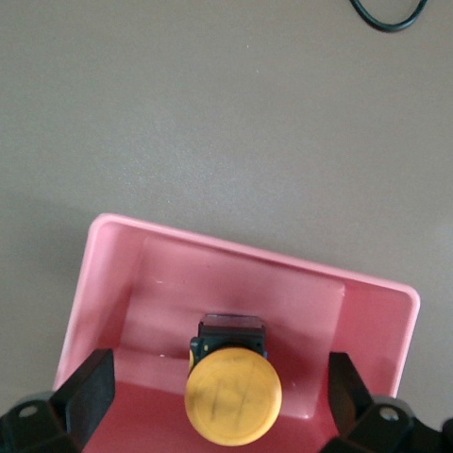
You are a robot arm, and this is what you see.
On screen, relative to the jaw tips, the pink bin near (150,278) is higher.
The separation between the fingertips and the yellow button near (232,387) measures 2.4 centimetres.
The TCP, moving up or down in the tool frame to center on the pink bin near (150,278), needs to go 2.3 centimetres up.
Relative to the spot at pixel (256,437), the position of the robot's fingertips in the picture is higher.
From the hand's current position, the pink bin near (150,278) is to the left.
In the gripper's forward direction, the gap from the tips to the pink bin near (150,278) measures 5.9 centimetres.
